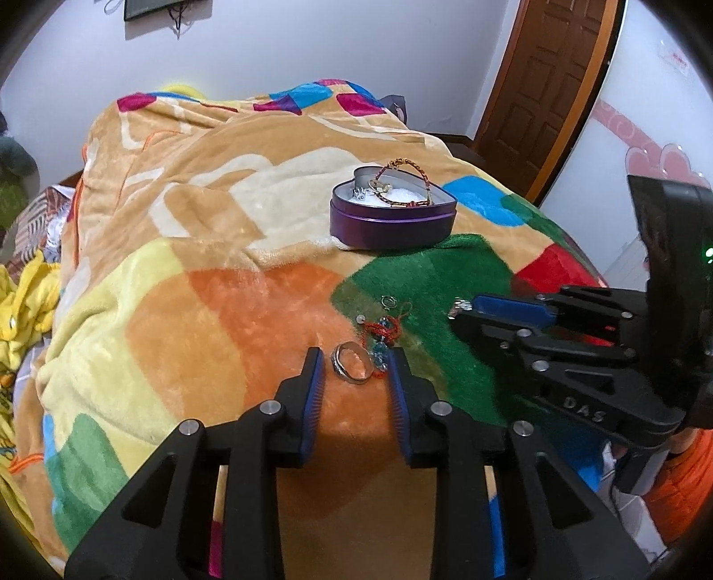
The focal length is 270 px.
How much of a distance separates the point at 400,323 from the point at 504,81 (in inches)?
85.13

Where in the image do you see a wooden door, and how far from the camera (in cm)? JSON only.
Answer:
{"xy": [548, 89], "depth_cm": 106.4}

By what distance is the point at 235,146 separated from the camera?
26.2cm

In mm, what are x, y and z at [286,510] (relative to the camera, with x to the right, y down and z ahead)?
(-27, 87, 79)

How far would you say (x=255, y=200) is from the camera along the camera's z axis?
0.738 ft

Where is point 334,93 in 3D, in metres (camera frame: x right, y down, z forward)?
(-0.058, -0.507, 0.585)

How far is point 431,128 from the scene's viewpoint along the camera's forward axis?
1.712 metres

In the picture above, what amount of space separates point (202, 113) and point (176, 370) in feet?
1.799

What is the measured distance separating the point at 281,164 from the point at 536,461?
30.7cm

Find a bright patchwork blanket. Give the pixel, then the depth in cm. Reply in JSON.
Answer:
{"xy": [201, 214], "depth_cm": 20.4}

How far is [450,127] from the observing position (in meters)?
1.764

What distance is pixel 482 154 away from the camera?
182.0cm

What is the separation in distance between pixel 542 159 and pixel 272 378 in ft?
6.493

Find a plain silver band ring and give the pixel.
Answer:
(352, 362)

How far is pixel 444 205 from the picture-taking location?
191 millimetres

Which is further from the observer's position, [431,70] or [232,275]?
[431,70]

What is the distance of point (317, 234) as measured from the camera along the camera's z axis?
20.8 cm

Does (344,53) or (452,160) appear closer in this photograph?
(452,160)

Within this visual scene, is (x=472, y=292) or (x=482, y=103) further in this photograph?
(x=482, y=103)

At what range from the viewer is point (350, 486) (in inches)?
3.49
